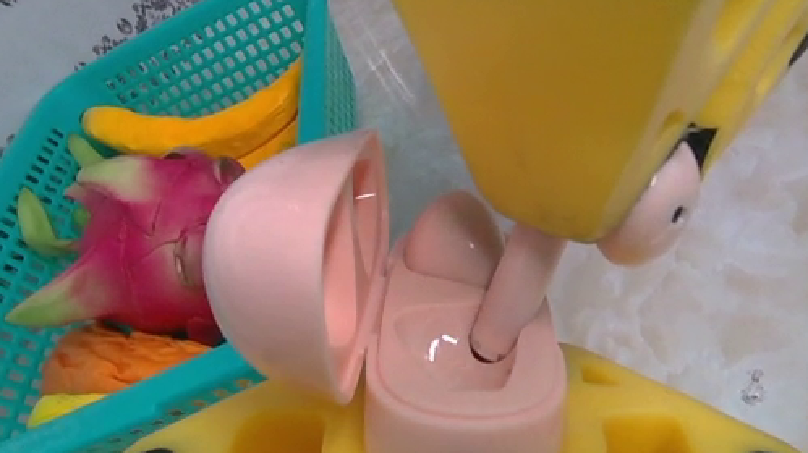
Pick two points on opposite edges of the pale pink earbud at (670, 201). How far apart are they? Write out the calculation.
Real span ≈ 1.4 cm
Opposite edges: (619, 264), (699, 166)
Span in pixels = √((699 - 619)² + (264 - 166)²) = 127 px
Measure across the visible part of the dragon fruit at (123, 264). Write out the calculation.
Real span ≈ 8.8 cm
Opposite edges: (116, 323), (137, 156)
Span in pixels = √((137 - 116)² + (323 - 156)²) = 168 px
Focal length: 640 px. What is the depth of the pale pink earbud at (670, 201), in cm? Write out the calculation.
Depth = focal length × real span / span in pixels = 640 × 1.4 / 127 = 7.1 cm
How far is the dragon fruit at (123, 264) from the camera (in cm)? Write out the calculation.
Depth = focal length × real span / span in pixels = 640 × 8.8 / 168 = 33.5 cm
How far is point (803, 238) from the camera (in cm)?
26.4
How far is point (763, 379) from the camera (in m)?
0.234
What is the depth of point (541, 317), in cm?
7.3
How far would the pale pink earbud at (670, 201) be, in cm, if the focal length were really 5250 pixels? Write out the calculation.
Depth = focal length × real span / span in pixels = 5250 × 1.4 / 127 = 57.9 cm
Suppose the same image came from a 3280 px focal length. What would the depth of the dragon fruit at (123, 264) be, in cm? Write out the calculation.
Depth = focal length × real span / span in pixels = 3280 × 8.8 / 168 = 171.8 cm
